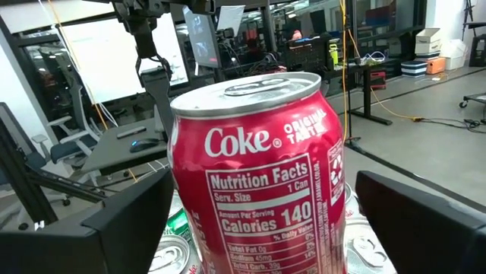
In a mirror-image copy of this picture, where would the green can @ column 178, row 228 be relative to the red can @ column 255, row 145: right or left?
right
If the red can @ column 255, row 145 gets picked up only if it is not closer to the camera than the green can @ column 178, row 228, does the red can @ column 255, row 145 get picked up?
no
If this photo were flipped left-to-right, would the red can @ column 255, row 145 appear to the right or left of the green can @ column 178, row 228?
left
